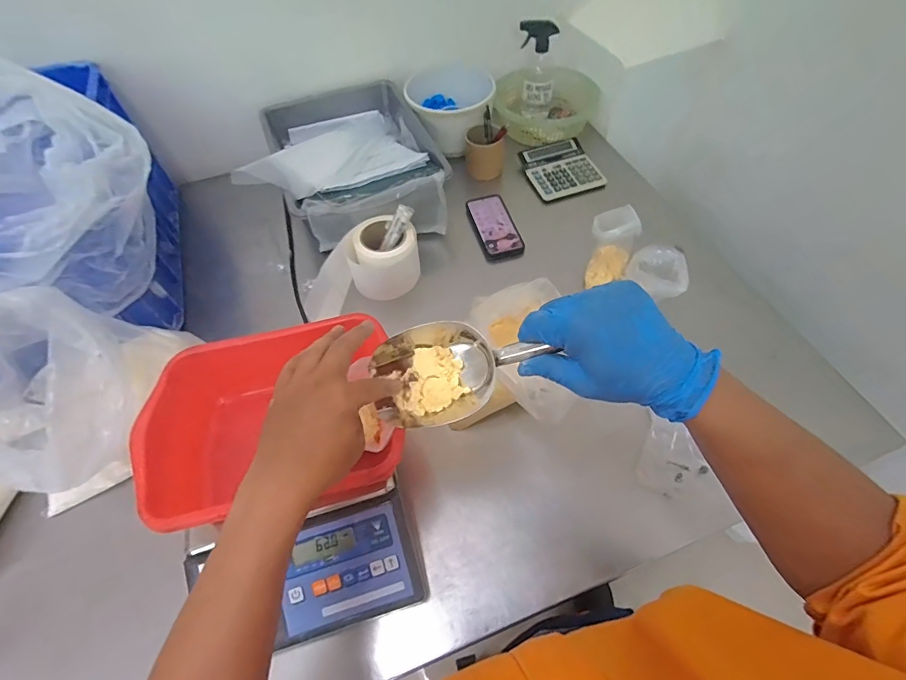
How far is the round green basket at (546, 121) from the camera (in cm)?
102.7
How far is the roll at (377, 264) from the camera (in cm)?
78.6
